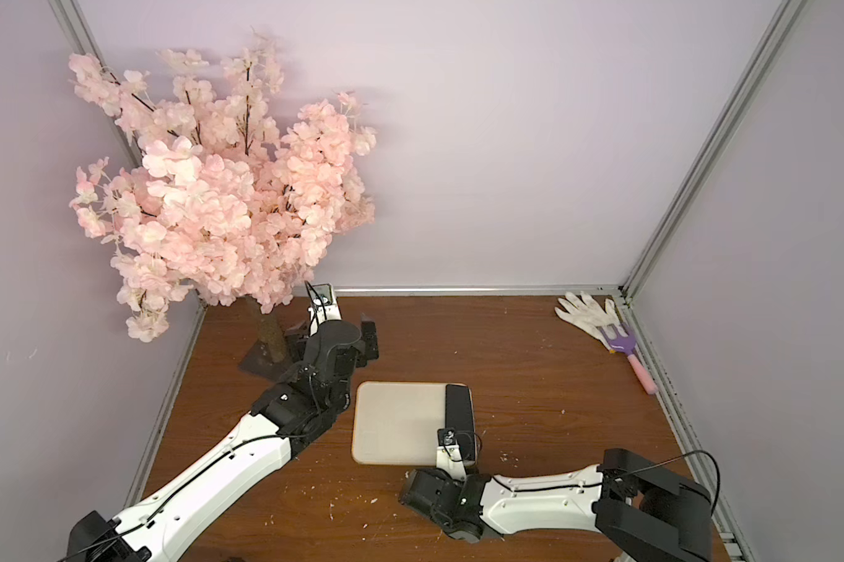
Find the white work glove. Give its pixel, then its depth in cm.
(582, 314), 117.9 cm
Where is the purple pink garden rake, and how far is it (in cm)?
(625, 342), 111.1 cm
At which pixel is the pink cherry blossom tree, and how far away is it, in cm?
(220, 183), 55.8 cm
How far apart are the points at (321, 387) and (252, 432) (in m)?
0.097
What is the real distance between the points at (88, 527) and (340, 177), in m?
0.573
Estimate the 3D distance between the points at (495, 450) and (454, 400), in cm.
14.0
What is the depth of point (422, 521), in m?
0.851
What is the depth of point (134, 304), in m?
0.743
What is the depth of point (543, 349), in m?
1.115
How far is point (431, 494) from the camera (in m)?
0.680
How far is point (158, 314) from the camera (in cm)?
73.6
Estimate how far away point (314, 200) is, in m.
0.737
